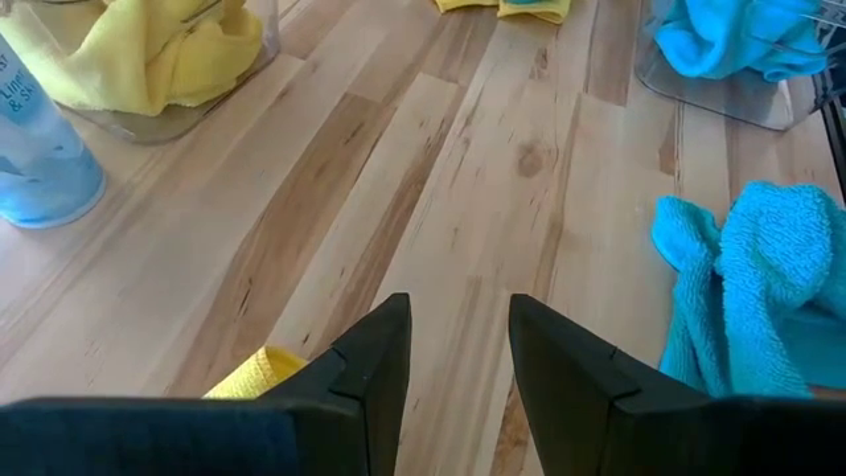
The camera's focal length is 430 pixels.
If every pixel's y were replaced by height minus y, which side would the bottle seen at column 50, row 172 land on, left or right? left
If arms enter from the left and right edges of the photo and the nearer arm always does the grasp, should the left arm take the bottle seen at column 50, row 172? yes
If this picture were projected onto a screen, which side would the yellow towel seen at column 136, row 58 be on for the audience in front: left or right? left
